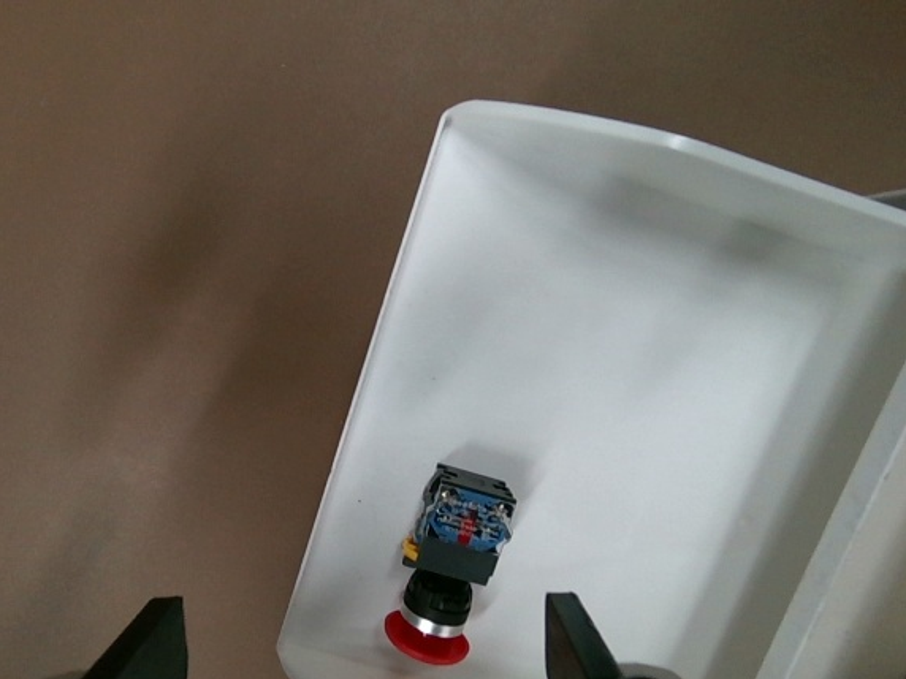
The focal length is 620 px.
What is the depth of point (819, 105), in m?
0.373
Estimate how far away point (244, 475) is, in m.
0.382
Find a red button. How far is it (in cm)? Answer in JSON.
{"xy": [453, 557], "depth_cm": 25.8}
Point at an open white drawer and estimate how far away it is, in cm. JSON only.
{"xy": [609, 317], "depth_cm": 26.7}
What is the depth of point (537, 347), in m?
0.270
